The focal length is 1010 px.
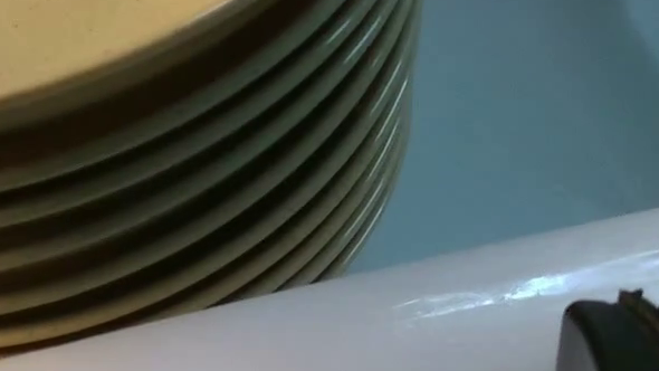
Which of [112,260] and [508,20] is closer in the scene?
[112,260]

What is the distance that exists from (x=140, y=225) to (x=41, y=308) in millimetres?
34

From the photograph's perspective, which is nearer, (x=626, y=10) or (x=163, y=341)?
(x=163, y=341)

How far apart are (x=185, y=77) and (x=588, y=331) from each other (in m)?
0.083

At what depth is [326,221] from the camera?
24.2 centimetres

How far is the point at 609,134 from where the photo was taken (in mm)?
409

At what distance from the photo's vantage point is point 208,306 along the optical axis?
0.221 metres

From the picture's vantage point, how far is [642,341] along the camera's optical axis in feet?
0.351

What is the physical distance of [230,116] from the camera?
0.178 meters

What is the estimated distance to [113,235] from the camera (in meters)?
0.183

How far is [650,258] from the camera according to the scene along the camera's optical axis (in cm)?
21.0

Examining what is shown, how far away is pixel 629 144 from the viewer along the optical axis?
40.6 centimetres

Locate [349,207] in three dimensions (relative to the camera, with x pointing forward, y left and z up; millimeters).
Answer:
(247, -5, -5)

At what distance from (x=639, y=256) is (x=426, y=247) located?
174 mm

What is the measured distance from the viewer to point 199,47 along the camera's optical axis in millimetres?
157

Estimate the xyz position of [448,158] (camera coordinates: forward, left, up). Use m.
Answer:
(0.404, -0.047, 0.011)

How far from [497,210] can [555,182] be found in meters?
0.026

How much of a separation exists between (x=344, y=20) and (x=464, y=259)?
0.189 ft

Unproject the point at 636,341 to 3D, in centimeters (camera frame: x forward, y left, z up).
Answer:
(10.7, -3.1, -1.6)

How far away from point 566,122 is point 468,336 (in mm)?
230

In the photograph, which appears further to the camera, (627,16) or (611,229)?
(627,16)
